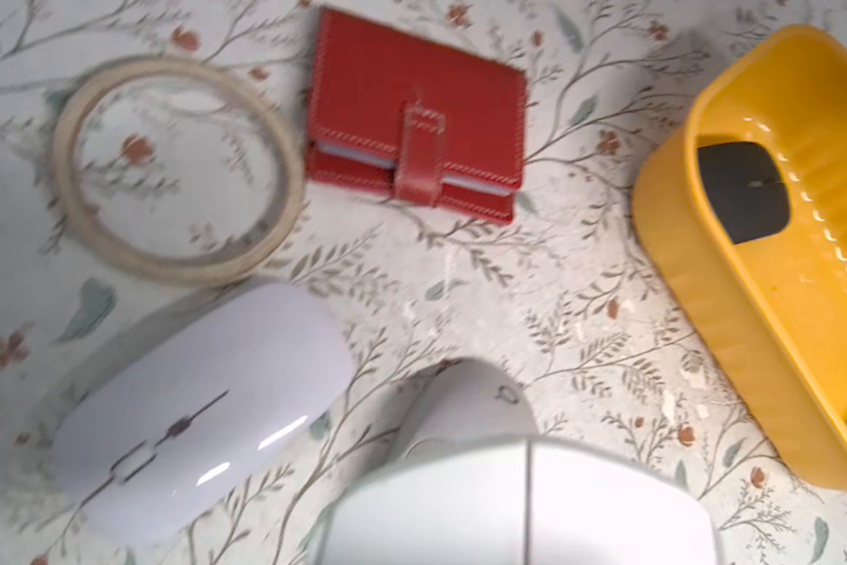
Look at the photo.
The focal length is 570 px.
Input: Need depth of the white mouse at x=205, y=408 from the camera.
Output: ~21.2 cm
Input: From this photo, how wide is the red wallet at x=416, y=113?
Output: ~10.1 cm
Input: Find the distance between the yellow storage box at x=843, y=312 and the camera.
Output: ~38.9 cm
